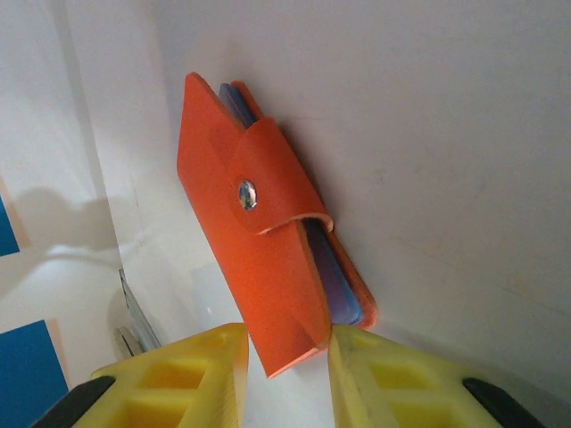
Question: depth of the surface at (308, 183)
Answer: 10.2 cm

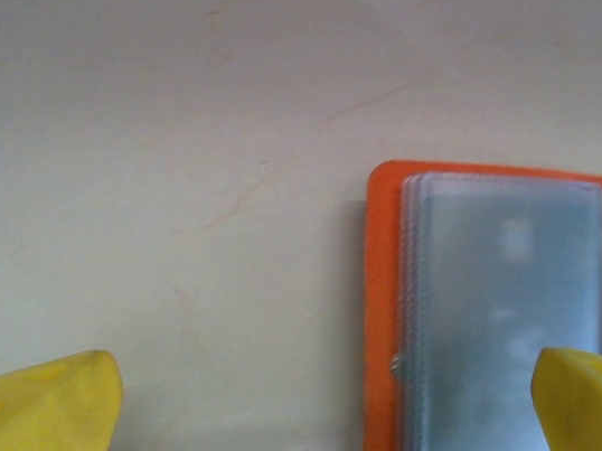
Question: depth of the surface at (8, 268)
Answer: 11.7 cm

